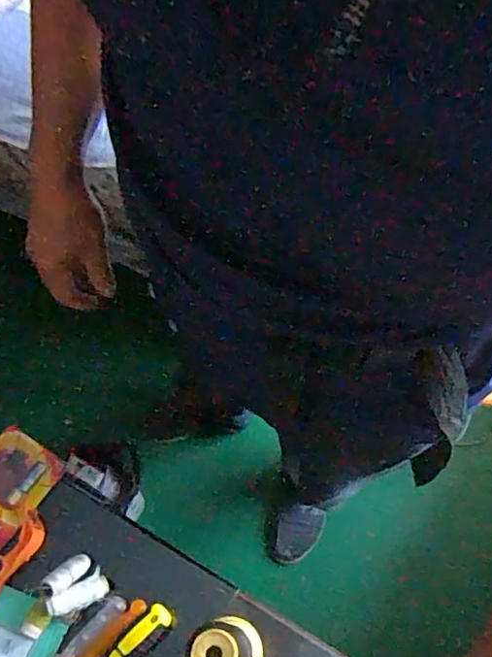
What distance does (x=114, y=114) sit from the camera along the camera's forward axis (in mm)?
562

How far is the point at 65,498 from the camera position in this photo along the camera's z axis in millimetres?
573

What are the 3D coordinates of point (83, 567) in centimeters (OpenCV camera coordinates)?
(-15.1, 22.4, 51.8)

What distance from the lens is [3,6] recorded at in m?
1.124

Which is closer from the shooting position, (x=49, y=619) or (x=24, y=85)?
(x=49, y=619)

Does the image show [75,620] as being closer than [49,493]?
Yes

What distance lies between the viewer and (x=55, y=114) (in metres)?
0.536

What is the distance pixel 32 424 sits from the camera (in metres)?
0.613

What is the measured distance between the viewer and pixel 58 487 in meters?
0.576

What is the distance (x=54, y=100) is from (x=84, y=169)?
6.0cm

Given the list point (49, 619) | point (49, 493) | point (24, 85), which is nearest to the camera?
point (49, 619)

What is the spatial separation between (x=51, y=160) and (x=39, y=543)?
1.186ft

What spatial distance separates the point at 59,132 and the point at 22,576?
41.0 cm

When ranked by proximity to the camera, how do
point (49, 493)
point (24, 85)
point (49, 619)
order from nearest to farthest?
point (49, 619)
point (49, 493)
point (24, 85)

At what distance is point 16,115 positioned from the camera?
3.835 ft

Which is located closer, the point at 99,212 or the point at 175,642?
the point at 175,642

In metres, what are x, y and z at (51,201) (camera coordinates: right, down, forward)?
(-0.180, -0.114, 0.560)

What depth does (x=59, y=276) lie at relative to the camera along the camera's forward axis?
58.6cm

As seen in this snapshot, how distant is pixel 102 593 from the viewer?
20.04 inches

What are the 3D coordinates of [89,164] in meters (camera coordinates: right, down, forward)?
(-0.144, -0.148, 0.562)

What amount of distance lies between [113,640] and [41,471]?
18.3 cm

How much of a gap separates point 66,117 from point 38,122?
0.086ft

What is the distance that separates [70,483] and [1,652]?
0.164 meters
